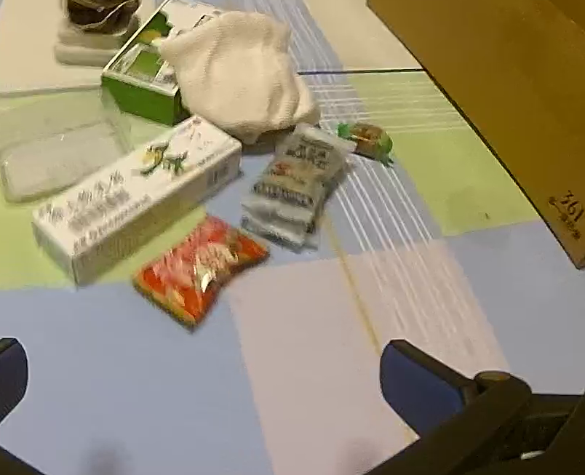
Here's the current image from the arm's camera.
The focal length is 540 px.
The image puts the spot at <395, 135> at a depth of 393 mm.
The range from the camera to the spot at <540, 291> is 325 mm.
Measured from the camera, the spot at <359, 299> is 296 mm away.
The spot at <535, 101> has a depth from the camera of 344 mm.
